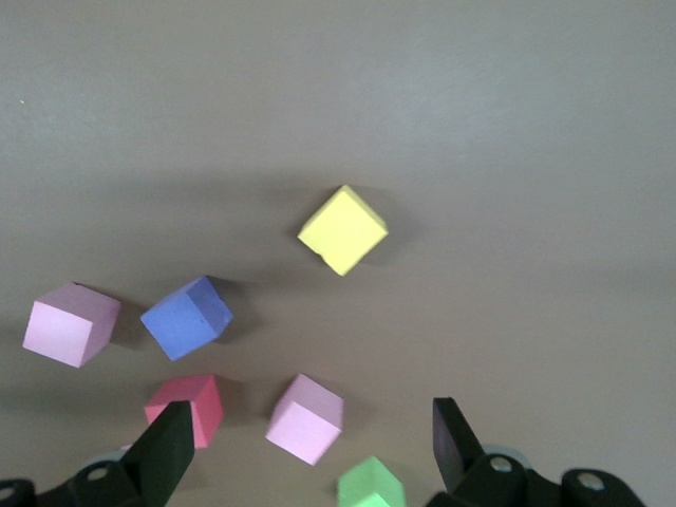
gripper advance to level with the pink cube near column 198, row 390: 11.5 inches
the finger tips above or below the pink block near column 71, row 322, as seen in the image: below
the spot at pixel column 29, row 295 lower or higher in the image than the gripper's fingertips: higher
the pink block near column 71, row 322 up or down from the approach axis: down
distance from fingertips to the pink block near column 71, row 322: 14.8 inches
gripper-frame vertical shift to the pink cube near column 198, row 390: down: 5.1 inches
